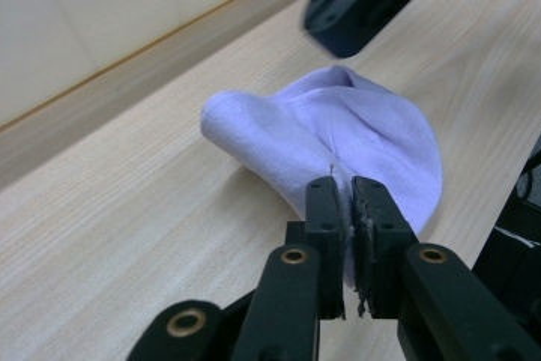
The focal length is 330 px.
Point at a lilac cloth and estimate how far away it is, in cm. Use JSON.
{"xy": [335, 128], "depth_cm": 13.5}
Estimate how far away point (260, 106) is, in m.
0.110
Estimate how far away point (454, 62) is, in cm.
21.5
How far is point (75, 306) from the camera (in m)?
0.119
